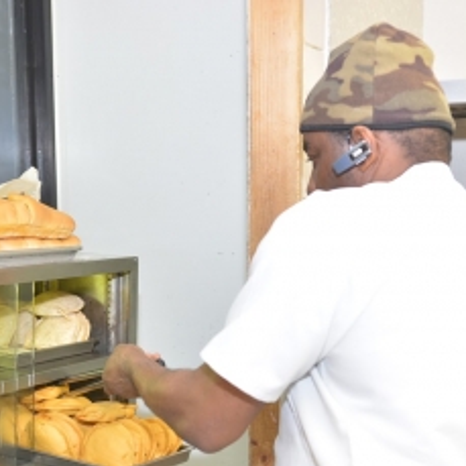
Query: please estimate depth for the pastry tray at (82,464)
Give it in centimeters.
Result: 259.0 cm.
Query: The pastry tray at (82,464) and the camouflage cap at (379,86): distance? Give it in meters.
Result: 1.008 m.
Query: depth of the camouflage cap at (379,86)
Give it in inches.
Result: 76.0 in.
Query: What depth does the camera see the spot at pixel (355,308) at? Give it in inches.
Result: 73.1 in.
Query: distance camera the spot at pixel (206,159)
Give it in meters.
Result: 3.524 m.
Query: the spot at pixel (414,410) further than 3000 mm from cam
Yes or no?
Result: No.
